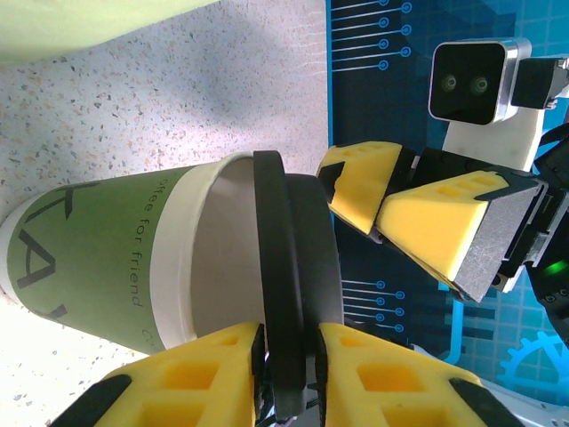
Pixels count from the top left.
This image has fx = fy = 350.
I'd like the distance from the camera to the black lid located at (284,267). -> 8.5 centimetres
Could you tell me how far apart the point at (424,48) and the black lid located at (284,267) really are? -> 65.2 centimetres
Which of the point at (172,157) and the point at (424,48) is the camera farther from? -> the point at (424,48)
Based on this photo, what's the distance between the point at (59,235) and the point at (155,56)? -> 15.6 centimetres
